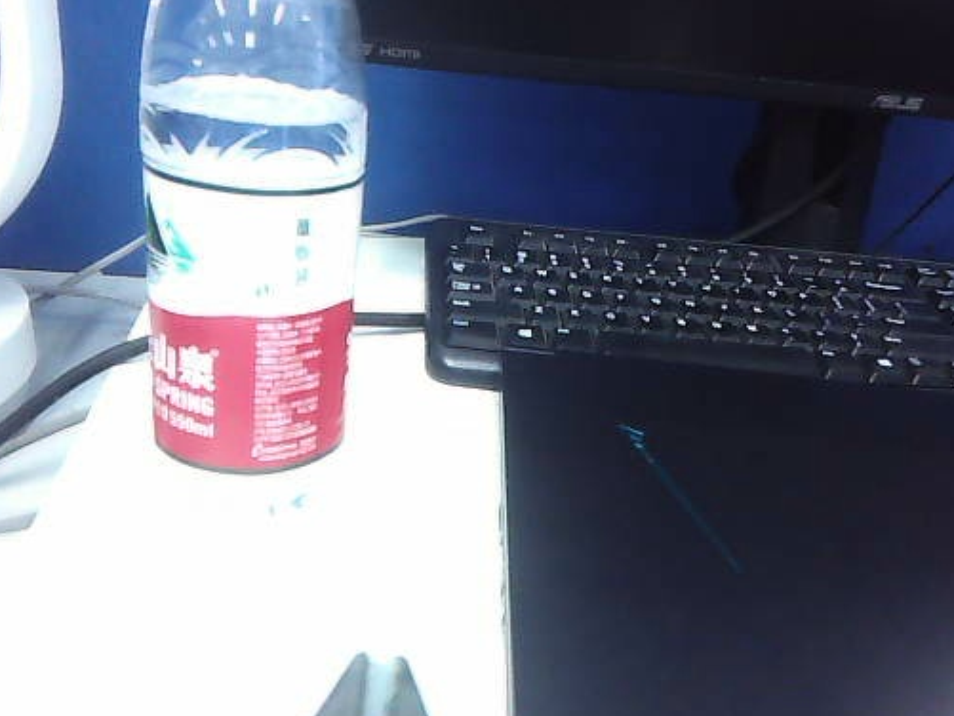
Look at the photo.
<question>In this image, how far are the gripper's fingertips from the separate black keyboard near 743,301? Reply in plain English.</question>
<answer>The separate black keyboard near 743,301 lies roughly 0.426 metres from the fingertips.</answer>
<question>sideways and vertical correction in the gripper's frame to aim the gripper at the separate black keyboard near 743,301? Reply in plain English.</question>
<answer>Aligning the claw with the separate black keyboard near 743,301 in the gripper's own frame takes 0.162 metres to the right and 0.148 metres down.</answer>
